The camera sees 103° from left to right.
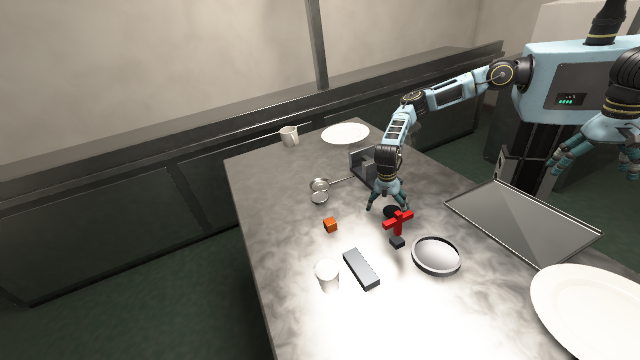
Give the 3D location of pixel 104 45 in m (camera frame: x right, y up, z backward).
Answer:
(-1.679, 1.048, -1.988)

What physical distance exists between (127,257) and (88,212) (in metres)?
0.484

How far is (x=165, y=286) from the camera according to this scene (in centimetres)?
193.1

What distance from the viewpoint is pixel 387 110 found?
2379mm

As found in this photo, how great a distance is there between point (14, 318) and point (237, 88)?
2.498 meters

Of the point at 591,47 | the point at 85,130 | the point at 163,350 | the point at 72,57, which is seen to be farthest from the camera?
the point at 85,130

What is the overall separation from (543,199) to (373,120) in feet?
4.759

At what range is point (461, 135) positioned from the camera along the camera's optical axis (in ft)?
9.861

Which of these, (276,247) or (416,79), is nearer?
(276,247)

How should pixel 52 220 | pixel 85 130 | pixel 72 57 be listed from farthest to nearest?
pixel 85 130
pixel 72 57
pixel 52 220

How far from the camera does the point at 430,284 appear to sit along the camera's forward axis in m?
0.694

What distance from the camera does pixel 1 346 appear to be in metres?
1.726

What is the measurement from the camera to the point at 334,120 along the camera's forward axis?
7.215 ft

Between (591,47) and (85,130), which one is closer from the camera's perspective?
(591,47)

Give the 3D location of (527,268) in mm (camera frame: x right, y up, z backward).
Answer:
(562, -240, -691)

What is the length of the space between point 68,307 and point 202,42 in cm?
233.8

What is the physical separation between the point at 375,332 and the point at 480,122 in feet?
11.471

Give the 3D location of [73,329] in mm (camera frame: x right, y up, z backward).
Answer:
(-1692, -1026, -1751)

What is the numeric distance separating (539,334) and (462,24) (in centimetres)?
377.3

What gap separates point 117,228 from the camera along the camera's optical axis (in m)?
1.890

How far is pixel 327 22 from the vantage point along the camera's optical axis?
8.434ft

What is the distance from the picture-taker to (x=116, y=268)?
204.5 cm

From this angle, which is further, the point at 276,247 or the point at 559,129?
the point at 559,129
